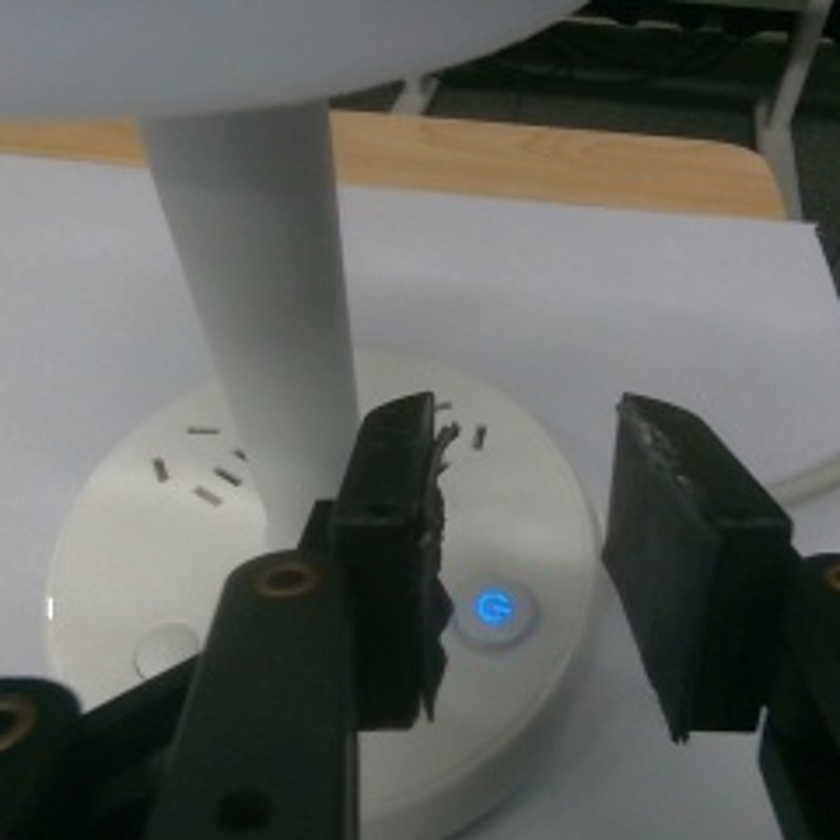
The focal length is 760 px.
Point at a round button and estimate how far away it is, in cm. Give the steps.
Position in the image: (495, 603)
Edge pixels: (497, 579), (497, 645)
Apparent size = 645 - 579 = 66 px
Actual size ≈ 1.4 cm
Distance from the camera = focal length · actual size / apparent size = 760 · 1.4 / 66 = 16.1 cm
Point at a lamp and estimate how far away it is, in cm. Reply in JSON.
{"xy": [222, 71], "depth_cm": 5.3}
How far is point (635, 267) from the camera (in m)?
0.274
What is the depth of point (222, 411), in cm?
18.6
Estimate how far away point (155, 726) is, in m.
0.066
